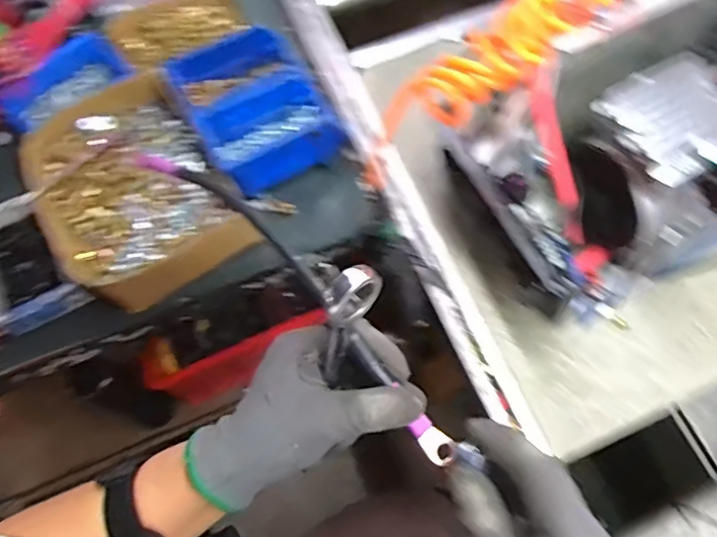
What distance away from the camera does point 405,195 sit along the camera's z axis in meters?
0.711

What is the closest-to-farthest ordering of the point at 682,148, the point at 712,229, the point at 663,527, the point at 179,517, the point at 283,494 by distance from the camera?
the point at 179,517 → the point at 682,148 → the point at 663,527 → the point at 712,229 → the point at 283,494

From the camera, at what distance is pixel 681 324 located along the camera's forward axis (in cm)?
59.1

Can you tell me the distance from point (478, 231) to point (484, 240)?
0.043 ft

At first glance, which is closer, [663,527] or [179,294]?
[663,527]

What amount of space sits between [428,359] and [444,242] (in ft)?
0.596

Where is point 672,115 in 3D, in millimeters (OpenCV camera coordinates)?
(282, -137, 475)

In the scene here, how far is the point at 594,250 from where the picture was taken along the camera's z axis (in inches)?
23.92

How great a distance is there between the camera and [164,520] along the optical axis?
348mm

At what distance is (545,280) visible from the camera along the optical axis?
1.766 feet

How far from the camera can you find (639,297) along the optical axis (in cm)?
60.3

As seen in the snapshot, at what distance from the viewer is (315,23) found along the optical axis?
87.1 centimetres

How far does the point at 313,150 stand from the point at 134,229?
0.226 metres

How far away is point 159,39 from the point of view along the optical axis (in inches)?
31.75

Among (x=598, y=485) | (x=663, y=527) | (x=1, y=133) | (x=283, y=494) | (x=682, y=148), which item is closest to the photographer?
(x=682, y=148)

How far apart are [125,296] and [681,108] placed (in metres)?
0.583

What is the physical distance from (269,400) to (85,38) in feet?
2.192

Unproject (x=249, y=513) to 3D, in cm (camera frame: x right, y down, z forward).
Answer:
(-22.7, 52.6, 125.0)

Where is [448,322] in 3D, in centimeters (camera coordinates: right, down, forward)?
(10.5, 6.2, 64.1)

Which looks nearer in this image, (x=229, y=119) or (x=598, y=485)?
(x=229, y=119)

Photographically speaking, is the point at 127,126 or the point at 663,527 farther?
the point at 127,126

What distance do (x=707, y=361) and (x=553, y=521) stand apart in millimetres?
407

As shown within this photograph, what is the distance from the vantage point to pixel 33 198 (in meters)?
0.692
